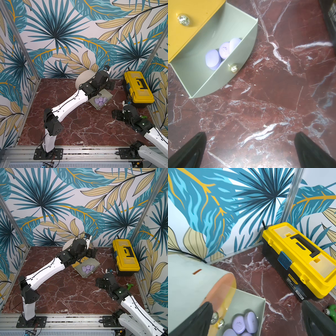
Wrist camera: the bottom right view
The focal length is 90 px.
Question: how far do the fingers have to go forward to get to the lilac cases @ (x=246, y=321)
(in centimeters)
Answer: ~12.8 centimeters

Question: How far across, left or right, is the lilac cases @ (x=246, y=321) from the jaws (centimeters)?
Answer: Left: 3.6 centimeters

